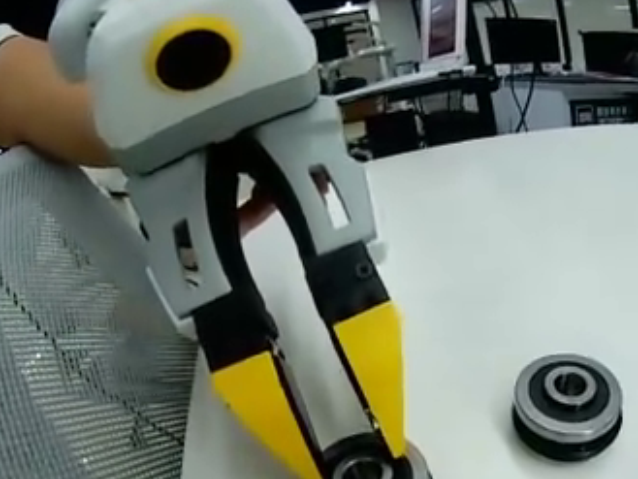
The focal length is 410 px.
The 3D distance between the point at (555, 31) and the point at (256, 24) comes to 114.2 inches.
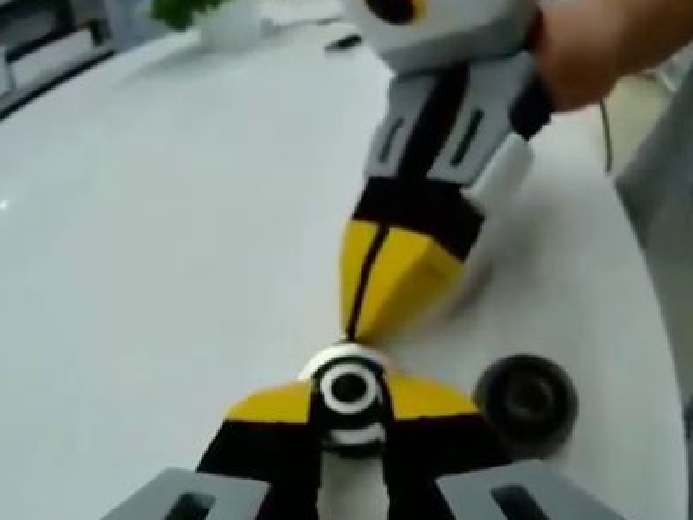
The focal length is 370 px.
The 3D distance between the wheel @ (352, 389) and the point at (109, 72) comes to 37.3 inches.
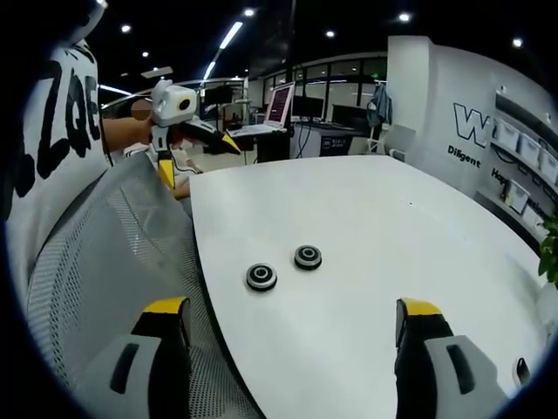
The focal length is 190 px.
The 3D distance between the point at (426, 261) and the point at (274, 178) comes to 19.2 inches.
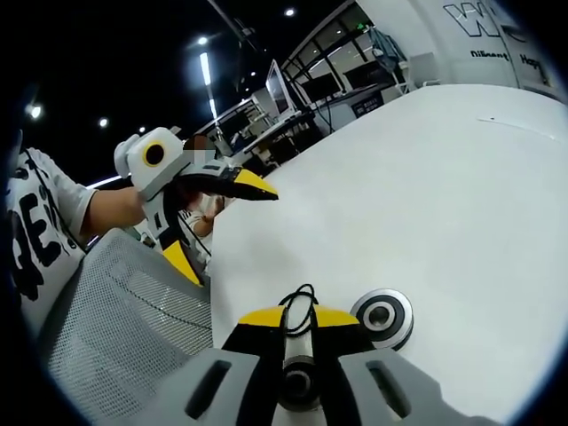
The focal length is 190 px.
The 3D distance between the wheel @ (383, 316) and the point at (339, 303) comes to 1.9 inches.
